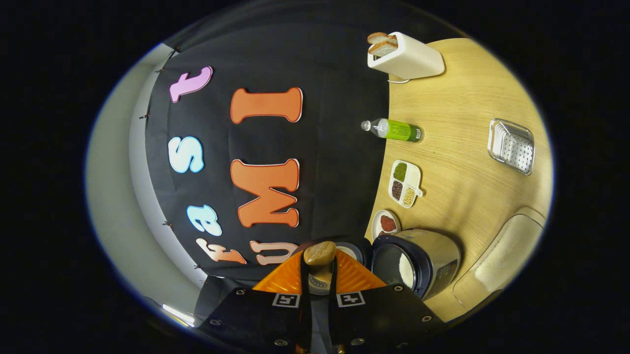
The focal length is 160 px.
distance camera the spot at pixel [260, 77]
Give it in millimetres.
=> 459 millimetres
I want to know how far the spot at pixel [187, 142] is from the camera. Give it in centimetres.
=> 50.6 centimetres
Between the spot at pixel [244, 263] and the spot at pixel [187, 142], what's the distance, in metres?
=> 0.875 metres
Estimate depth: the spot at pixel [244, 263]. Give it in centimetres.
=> 81.7 centimetres
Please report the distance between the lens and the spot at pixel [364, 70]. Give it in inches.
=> 19.2 inches
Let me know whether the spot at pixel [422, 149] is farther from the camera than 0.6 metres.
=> Nope
